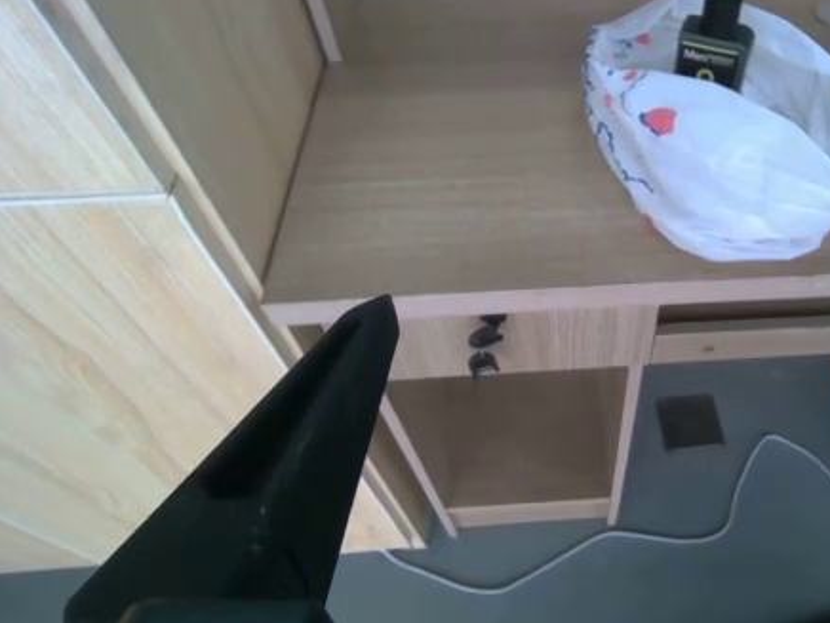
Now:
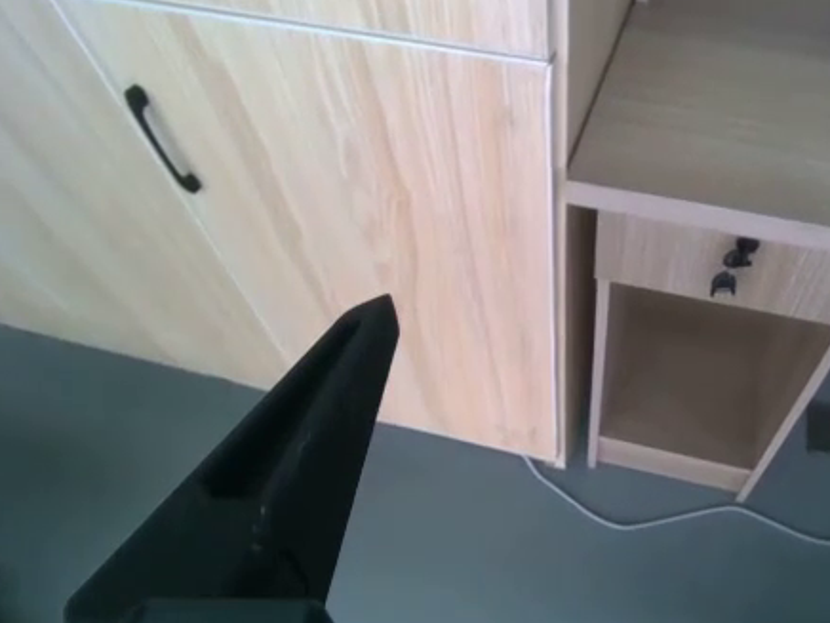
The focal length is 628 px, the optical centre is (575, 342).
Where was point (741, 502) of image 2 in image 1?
[613, 525]
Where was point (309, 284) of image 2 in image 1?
[26, 467]
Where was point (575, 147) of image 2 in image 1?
[270, 259]
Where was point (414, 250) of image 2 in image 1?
[131, 406]
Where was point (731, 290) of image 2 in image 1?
[494, 366]
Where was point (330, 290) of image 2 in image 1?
[56, 466]
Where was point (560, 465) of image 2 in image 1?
[419, 546]
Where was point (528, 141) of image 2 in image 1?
[194, 276]
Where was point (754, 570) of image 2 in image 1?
[640, 592]
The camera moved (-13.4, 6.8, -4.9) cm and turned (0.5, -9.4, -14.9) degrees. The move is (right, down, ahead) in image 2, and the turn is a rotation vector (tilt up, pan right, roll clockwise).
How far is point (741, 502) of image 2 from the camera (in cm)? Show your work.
Same point in image 1: (613, 525)
Lens distortion: small
With the camera's turn undone = (613, 525) rotated by (-0.5, 9.4, 14.9) degrees = (667, 551)
Shift in x = 667 − 741 = -74 px
Pixels from centre = 667 − 575 = 92 px
Depth = (focal length × move right − pixels from centre × move ahead) ÷ shift = (628 × (-13.4) − 92 × (-4.9)) ÷ (-74) = (-8415.2 − (-450.8)) ÷ (-74) = -7964.4 ÷ (-74) = 107.6 cm
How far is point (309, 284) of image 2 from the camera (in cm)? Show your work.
Same point in image 1: (26, 467)
Lens distortion: small
With the camera's turn undone = (26, 467) rotated by (-0.5, 9.4, 14.9) degrees = (173, 341)
Shift in x = 173 − 309 = -136 px
Pixels from centre = 173 − 575 = -402 px
Depth = (focal length × move right − pixels from centre × move ahead) ÷ shift = (628 × (-13.4) − (-402) × (-4.9)) ÷ (-136) = (-8415.2 − 1969.8) ÷ (-136) = -10385 ÷ (-136) = 76.4 cm
